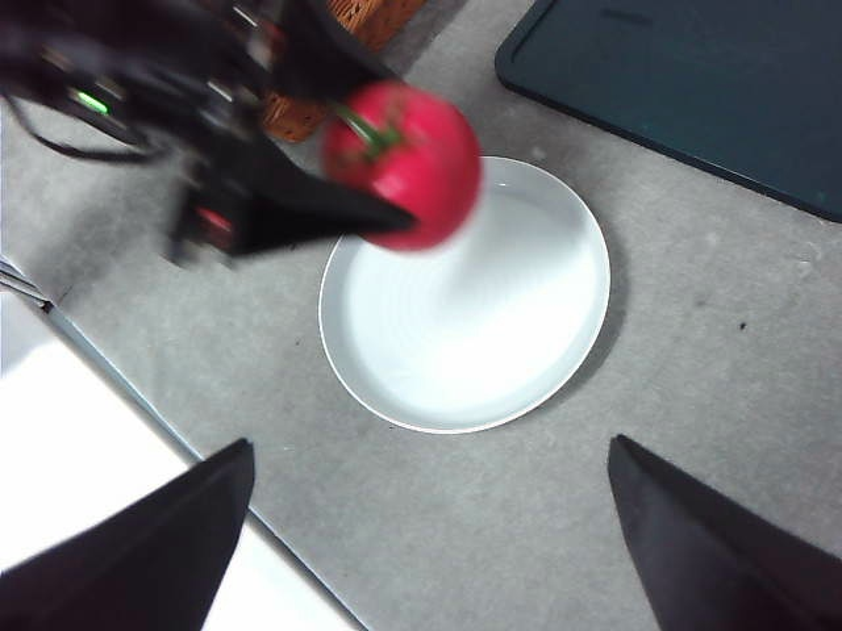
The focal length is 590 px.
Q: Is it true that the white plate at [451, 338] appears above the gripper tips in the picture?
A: Yes.
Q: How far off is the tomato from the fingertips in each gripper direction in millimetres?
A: 14 millimeters to the left, 50 millimeters up and 142 millimeters forward, relative to the hand.
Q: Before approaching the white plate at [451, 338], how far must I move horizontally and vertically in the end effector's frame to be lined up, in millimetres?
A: In the gripper's frame, pointing the fingers straight at the white plate at [451, 338] calls for a shift of 12 millimeters to the right and 77 millimeters down.
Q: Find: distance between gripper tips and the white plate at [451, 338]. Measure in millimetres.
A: approx 249 millimeters
